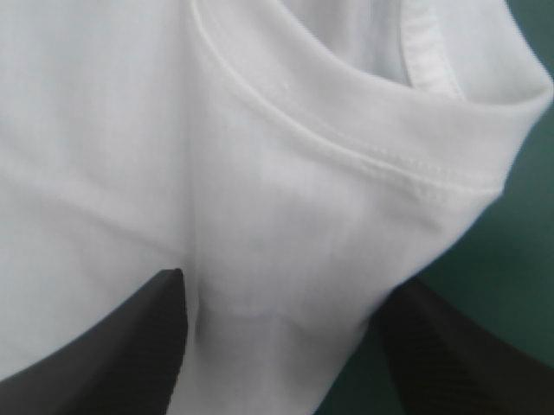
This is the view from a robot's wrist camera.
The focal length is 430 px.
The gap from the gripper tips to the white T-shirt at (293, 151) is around 4 centimeters.
